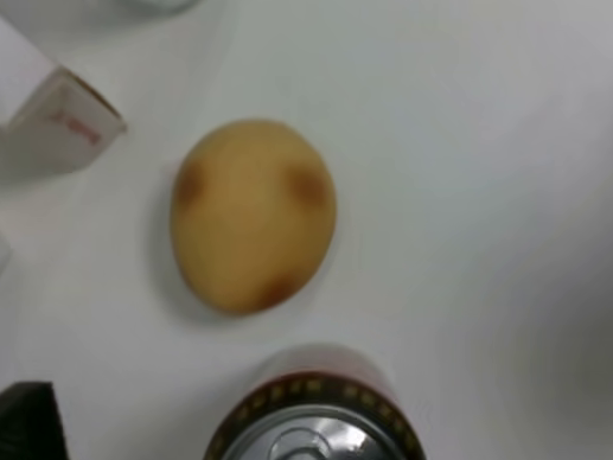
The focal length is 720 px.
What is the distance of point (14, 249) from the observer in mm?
312

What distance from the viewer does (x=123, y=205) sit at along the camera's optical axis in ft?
1.02

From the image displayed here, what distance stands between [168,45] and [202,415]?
15.9cm

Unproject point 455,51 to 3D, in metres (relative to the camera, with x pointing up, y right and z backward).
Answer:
(0.078, 0.065, -0.313)

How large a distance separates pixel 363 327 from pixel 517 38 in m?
0.14

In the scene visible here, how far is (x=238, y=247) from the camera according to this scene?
24.8cm

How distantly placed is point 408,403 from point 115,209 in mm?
149

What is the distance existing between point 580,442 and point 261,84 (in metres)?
0.20

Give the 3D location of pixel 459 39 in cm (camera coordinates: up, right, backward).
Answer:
(8.3, 6.7, -31.4)

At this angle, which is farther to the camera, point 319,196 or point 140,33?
point 140,33

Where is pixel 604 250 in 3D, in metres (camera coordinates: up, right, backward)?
(-0.009, 0.125, -0.304)

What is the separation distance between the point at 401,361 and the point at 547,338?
6.1 cm

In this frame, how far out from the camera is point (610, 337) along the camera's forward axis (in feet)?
0.99

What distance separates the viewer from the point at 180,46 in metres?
0.32

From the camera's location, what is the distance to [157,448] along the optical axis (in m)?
0.30

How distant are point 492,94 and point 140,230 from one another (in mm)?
162

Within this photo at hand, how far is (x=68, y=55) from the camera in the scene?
0.32 metres

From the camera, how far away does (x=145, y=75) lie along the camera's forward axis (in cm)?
31.6

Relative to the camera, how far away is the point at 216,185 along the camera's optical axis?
0.25 meters
